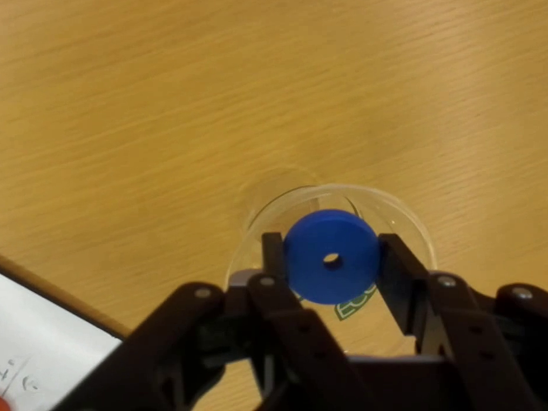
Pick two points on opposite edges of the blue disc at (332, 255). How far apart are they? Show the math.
True span: about 3.7 cm
Edges: (327, 210), (339, 303)
Span in the image = sqrt((339 - 327)^2 + (303 - 210)^2) = 94 px
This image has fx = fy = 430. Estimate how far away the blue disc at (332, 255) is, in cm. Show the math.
Distance from the camera = focal length * true span / span in the image = 430 * 3.7 / 94 = 16.9 cm
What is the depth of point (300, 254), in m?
0.163
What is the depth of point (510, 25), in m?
0.271
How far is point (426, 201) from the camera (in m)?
0.300
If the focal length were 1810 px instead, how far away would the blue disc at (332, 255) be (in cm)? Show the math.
Distance from the camera = focal length * true span / span in the image = 1810 * 3.7 / 94 = 71.2 cm
